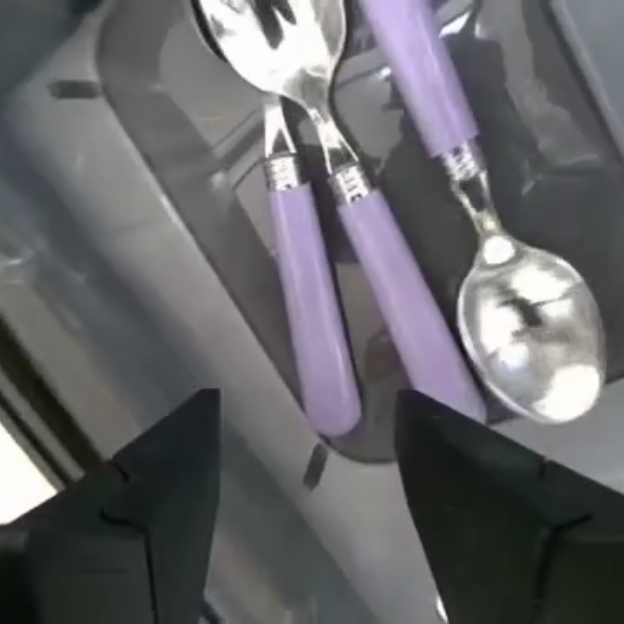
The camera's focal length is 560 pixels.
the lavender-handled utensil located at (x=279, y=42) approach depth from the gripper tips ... 9.5 centimeters.
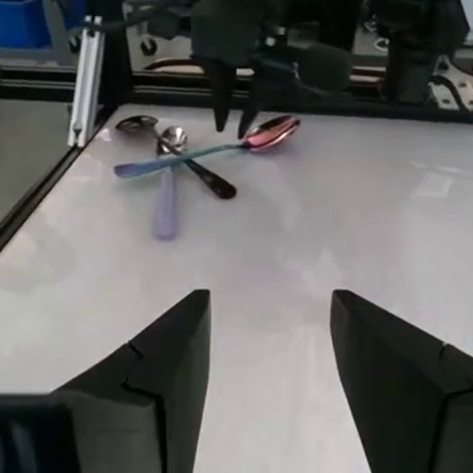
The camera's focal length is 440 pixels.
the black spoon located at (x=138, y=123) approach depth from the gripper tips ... 42.0 centimeters.
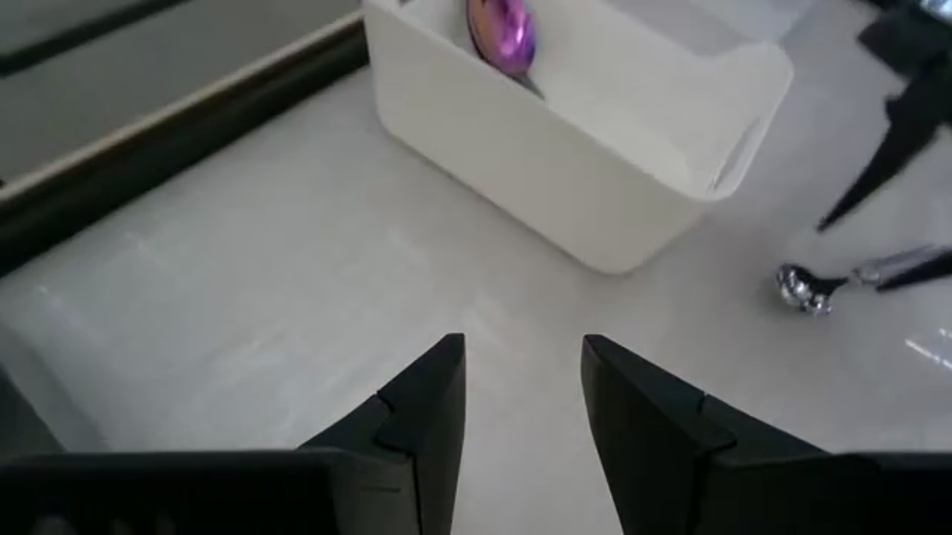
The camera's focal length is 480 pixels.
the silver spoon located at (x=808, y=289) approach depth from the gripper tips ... 15.6 centimeters.
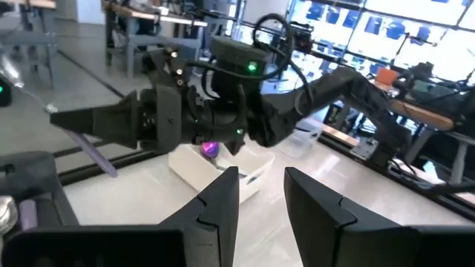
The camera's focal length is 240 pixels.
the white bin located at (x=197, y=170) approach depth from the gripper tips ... 34.0 centimeters.
